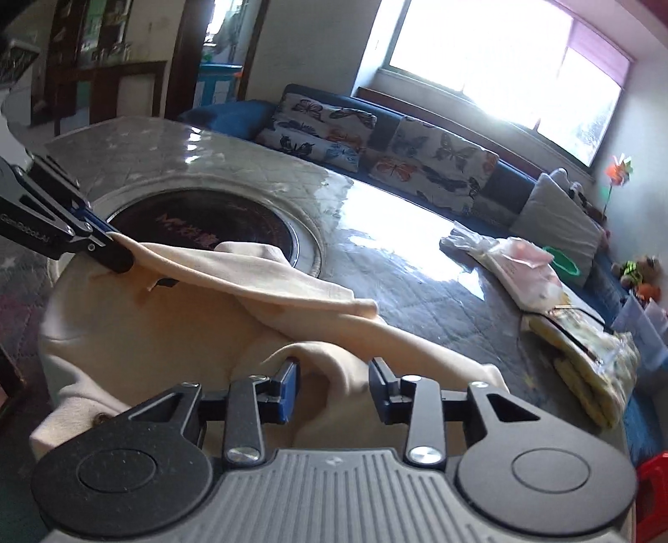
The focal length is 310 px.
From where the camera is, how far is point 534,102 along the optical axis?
1.872m

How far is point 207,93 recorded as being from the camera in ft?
8.946

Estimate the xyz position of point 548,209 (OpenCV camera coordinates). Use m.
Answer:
(1.267, -0.463, 1.467)

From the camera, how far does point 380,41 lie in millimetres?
1727

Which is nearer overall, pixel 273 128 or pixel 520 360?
pixel 520 360

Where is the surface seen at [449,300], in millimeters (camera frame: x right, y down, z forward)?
(137, 14, 347)

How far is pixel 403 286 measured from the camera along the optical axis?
1.123 feet

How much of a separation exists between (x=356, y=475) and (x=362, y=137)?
1.862m

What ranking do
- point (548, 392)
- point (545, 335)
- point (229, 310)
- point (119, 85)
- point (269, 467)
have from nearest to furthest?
point (269, 467), point (229, 310), point (548, 392), point (545, 335), point (119, 85)

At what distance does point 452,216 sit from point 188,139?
137.3 centimetres

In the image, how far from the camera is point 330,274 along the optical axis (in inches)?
12.63

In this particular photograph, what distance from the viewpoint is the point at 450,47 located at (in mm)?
1881

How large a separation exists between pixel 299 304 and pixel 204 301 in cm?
6.3

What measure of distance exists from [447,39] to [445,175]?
1.518 metres

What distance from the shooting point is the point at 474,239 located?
1.555 feet

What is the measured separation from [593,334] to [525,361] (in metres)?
0.173

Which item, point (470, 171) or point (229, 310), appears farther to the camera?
point (470, 171)

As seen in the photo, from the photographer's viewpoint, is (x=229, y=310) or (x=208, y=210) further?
(x=208, y=210)

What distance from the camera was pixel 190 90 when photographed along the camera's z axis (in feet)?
7.268

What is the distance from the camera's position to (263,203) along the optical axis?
0.411 m

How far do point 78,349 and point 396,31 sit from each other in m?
2.880

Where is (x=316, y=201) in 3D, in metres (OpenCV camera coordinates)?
(-0.024, -0.128, 0.448)

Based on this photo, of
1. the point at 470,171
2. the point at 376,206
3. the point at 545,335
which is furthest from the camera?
the point at 470,171
